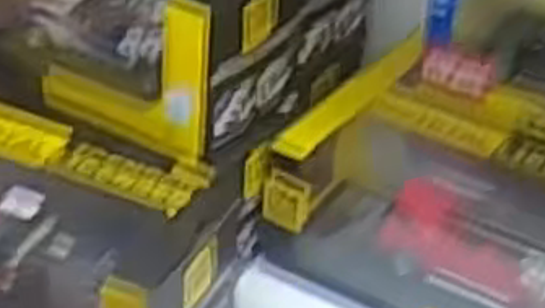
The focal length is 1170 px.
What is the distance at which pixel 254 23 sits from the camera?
745 mm

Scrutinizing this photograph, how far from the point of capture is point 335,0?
863 mm

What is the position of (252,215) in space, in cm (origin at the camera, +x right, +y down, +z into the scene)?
(-1.3, 4.2, 79.8)

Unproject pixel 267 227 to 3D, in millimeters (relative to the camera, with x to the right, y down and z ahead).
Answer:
(-3, 50, 802)

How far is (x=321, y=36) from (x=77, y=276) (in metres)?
0.283

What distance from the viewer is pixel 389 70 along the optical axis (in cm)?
86.1

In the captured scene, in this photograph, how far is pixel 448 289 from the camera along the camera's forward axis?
0.771 metres

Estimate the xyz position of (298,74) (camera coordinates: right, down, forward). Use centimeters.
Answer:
(1.9, -5.7, 84.2)

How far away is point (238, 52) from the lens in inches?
29.01

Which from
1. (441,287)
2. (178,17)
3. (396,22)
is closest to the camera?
(178,17)

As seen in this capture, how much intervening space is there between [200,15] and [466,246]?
0.239 meters

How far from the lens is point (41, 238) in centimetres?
72.5

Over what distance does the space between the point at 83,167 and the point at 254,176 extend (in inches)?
4.74

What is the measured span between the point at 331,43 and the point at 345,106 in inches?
2.66

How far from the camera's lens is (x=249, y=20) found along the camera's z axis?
2.432 ft

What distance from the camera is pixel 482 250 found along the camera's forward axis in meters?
0.774

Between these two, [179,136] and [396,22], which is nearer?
[179,136]

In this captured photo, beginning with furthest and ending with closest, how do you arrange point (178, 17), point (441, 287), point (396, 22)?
point (396, 22) > point (441, 287) > point (178, 17)

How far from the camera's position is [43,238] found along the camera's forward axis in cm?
72.6

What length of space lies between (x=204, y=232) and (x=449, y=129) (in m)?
0.210

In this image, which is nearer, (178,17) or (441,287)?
(178,17)

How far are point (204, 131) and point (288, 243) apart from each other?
116mm

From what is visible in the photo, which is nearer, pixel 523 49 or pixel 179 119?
pixel 179 119
